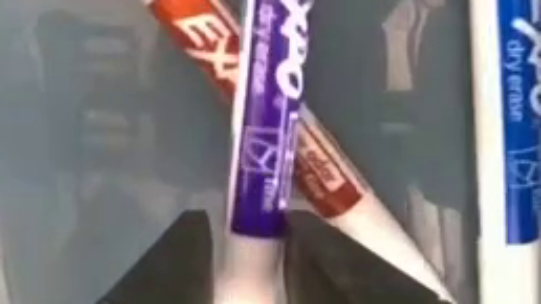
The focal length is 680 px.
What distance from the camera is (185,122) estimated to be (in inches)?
4.79

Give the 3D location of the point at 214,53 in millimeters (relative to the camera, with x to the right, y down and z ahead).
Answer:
(-9, -16, 111)

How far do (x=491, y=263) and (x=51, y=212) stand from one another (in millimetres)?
79

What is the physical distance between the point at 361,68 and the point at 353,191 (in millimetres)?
21

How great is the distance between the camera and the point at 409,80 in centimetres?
12.1

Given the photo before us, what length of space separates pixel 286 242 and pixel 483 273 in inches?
1.73

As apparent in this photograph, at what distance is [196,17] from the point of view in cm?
11.0

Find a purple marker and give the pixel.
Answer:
[282, 7]

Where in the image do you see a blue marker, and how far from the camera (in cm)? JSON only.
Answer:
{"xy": [504, 30], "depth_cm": 11.5}

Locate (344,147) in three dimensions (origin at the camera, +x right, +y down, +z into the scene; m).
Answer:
(0.012, -0.001, 0.123)

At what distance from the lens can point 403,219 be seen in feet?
0.416

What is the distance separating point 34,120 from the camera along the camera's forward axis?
0.395ft

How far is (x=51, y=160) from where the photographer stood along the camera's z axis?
0.402ft

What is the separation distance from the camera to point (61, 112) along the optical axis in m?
0.120

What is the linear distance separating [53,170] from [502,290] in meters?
0.082

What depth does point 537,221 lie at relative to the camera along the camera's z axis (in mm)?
126
